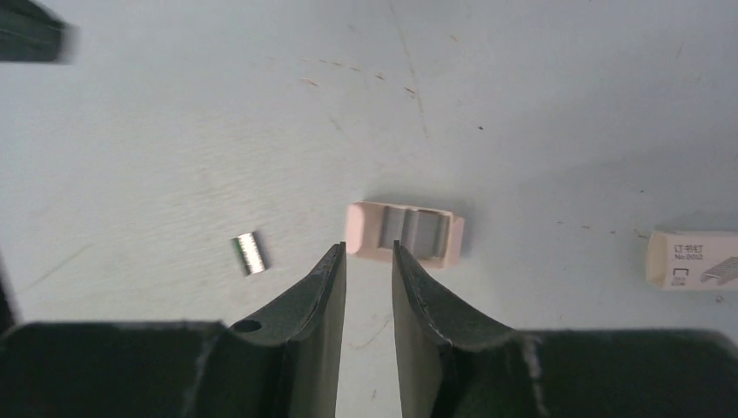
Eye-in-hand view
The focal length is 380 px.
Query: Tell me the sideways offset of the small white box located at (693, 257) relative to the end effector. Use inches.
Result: right: 6.7
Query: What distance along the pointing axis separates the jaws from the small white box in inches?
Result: 0.8
